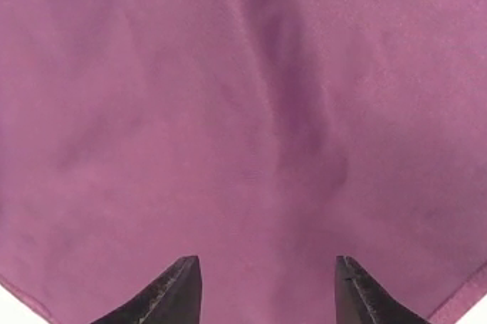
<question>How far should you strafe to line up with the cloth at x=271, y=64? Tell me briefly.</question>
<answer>Looks like 0.001 metres right.</answer>
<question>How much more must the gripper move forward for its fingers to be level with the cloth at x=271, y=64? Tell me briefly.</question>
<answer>I'd say 0.068 metres.</answer>
